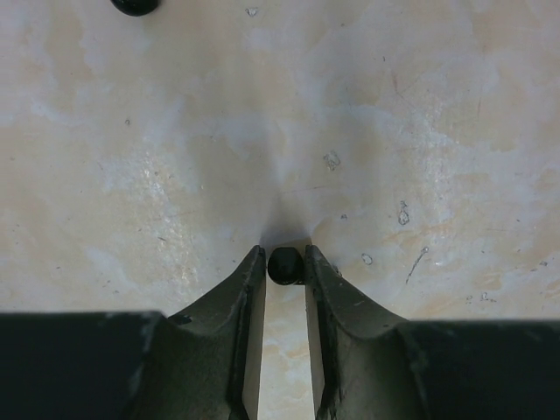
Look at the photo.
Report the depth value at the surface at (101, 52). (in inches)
5.0
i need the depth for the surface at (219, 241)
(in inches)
5.9
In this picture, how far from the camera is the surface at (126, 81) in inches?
5.1
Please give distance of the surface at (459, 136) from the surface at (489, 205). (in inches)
1.3
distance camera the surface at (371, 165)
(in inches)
5.4
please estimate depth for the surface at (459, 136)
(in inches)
5.2
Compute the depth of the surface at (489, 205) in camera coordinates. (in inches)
5.5
